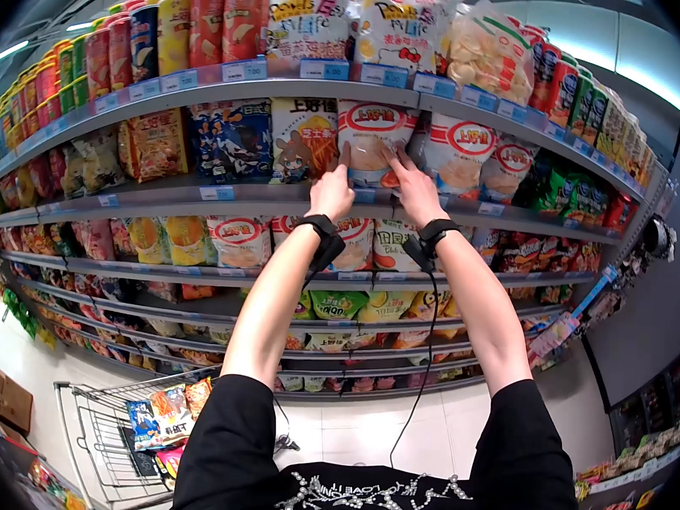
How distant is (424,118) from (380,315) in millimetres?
583

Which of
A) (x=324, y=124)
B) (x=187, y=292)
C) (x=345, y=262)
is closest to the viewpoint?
(x=324, y=124)

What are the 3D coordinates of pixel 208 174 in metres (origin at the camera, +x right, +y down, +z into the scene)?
(-0.328, -0.201, 0.569)

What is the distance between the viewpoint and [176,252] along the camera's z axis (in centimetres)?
60.5

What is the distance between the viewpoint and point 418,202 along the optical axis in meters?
0.42

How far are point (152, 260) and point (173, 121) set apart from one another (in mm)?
391

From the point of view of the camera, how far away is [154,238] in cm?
58.4

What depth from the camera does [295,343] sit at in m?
0.98

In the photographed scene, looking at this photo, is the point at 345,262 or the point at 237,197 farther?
the point at 345,262

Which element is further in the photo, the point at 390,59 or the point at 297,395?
the point at 297,395

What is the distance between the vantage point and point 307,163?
1.713 ft

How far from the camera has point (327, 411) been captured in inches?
52.90

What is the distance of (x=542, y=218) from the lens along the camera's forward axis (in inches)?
24.37

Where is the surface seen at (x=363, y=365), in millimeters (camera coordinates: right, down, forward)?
(114, 544, 1201)

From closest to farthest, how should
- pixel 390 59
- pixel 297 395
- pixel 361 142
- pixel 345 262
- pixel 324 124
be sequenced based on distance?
1. pixel 390 59
2. pixel 361 142
3. pixel 324 124
4. pixel 345 262
5. pixel 297 395

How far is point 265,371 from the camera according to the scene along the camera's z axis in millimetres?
249

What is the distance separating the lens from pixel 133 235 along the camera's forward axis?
544 mm

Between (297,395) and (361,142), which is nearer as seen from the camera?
(361,142)

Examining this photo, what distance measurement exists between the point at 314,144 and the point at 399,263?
372 millimetres

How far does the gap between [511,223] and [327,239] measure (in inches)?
23.14

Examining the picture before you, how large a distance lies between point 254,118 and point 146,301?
846 mm

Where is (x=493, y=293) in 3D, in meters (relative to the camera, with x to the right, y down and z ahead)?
(0.199, 0.050, 0.295)

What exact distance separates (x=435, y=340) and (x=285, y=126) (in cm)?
115.0
